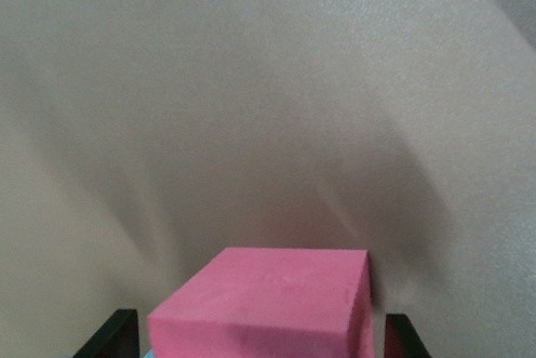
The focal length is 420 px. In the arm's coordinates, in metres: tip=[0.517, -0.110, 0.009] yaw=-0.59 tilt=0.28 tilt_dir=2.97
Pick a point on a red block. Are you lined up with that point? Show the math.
Red block: pixel (263, 344)
Where the gripper would land: (262, 335)
Gap right in the image ≈ 0.015 m
Gap up in the image ≈ 0.026 m (measured in the arm's xy plane; from this camera angle, the point appears below the landing spot)
Image right, in the arm's axes = (cos(yaw), sin(yaw)) = (cos(-0.59), sin(-0.59)) = (0.831, -0.556)
Image up, in the arm's axes = (-sin(yaw), cos(yaw)) = (0.556, 0.831)
Move = gap right · image right + gap up · image up = 0.015 · (0.831, -0.556) + 0.026 · (0.556, 0.831) = (0.027, 0.013) m
Target = tip + move = (0.517, -0.110) + (0.027, 0.013) = (0.544, -0.097) m
Distance to move = √(0.027² + 0.013²) = 0.030 m
Lined up (within 0.02 m)? 0.030 ≥ 0.02, so no
